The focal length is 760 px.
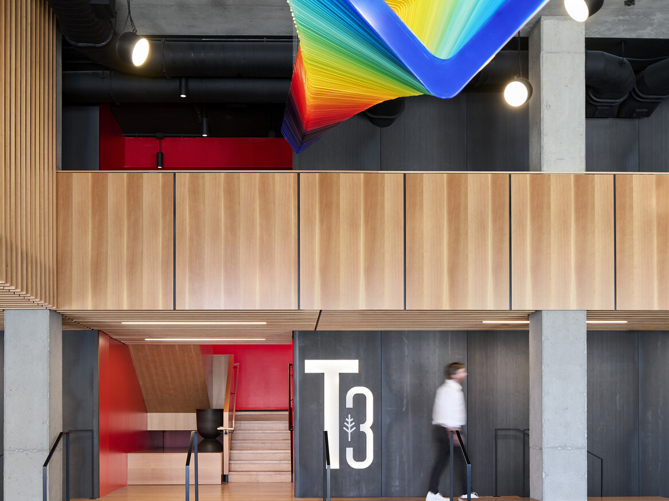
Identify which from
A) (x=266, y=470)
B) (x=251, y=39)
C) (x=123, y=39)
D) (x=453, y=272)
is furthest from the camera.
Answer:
(x=266, y=470)

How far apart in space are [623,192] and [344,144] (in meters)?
3.65

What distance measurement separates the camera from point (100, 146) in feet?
33.7

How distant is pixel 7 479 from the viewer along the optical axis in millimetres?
7767

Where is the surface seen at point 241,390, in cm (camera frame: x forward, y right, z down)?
(1455, -180, 270)

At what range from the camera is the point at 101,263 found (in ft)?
26.2

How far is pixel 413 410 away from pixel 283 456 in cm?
295

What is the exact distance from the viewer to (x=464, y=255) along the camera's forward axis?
8.23 meters

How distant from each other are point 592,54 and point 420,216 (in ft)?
9.87

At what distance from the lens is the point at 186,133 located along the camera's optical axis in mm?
12875

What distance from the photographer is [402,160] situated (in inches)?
408

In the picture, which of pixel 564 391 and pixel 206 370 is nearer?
pixel 564 391

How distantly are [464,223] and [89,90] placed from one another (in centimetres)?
501

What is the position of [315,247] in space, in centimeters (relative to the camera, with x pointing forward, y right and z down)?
(815, -20, -3)

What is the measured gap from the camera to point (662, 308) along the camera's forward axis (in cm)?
824

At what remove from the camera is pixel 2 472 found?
10113 mm

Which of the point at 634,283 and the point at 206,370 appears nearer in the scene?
the point at 634,283

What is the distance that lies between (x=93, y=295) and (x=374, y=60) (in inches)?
195

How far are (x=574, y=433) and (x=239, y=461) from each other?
579cm

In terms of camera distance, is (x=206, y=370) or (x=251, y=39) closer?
(x=251, y=39)

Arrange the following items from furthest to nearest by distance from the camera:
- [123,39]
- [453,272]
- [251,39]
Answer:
[251,39], [453,272], [123,39]

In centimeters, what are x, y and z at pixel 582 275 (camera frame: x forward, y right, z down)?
(830, 270, 28)

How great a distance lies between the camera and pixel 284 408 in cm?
1455
